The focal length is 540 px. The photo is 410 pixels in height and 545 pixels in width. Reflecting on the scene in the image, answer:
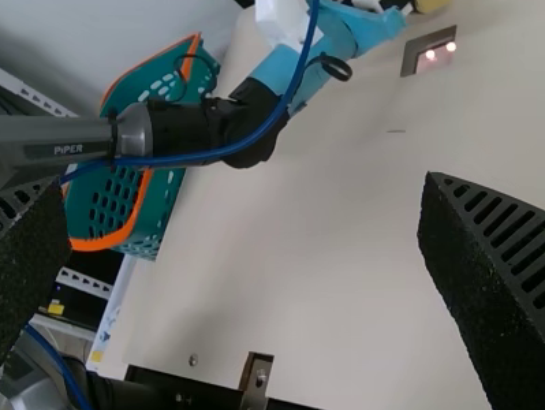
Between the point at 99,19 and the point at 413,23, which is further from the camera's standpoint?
the point at 99,19

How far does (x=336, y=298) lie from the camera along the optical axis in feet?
1.713

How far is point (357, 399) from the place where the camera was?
18.14 inches

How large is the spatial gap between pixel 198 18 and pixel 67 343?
65.56 inches

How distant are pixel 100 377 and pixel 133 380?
11.4 cm

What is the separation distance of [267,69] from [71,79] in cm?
108.5

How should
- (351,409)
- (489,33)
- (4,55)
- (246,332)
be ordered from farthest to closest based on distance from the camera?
(4,55) → (246,332) → (489,33) → (351,409)

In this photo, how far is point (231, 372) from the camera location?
1.897 ft

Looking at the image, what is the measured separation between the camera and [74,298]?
1.464 metres

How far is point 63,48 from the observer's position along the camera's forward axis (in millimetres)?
1283

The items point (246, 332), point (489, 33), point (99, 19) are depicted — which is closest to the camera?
point (489, 33)

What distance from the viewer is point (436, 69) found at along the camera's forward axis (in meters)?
0.557

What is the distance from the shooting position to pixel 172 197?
0.809m

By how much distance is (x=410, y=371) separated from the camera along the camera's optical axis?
0.438 metres

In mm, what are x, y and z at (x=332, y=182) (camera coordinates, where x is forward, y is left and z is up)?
(594, -66, 25)

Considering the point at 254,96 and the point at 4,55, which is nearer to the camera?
the point at 254,96

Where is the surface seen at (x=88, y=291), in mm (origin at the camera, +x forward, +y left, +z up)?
(1428, 490, -230)

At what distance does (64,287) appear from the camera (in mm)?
1428

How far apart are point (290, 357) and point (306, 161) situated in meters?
0.229

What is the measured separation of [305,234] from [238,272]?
0.103 m

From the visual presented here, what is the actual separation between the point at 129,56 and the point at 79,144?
2.868ft

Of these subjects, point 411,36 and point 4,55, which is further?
point 4,55

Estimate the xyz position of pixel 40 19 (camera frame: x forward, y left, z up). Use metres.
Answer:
(1.191, 0.520, 0.415)
